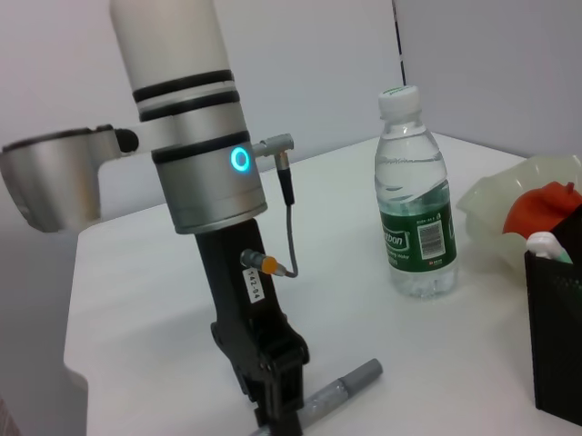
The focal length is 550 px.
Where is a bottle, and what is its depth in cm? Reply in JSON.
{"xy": [414, 196], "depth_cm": 44.5}
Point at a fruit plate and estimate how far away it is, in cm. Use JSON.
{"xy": [487, 204], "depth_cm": 53.3}
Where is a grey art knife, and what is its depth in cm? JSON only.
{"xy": [342, 386], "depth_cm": 38.2}
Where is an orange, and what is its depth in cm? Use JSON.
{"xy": [536, 210], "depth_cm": 47.9}
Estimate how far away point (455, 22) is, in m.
0.802
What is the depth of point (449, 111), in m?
0.894
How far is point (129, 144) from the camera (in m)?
0.295
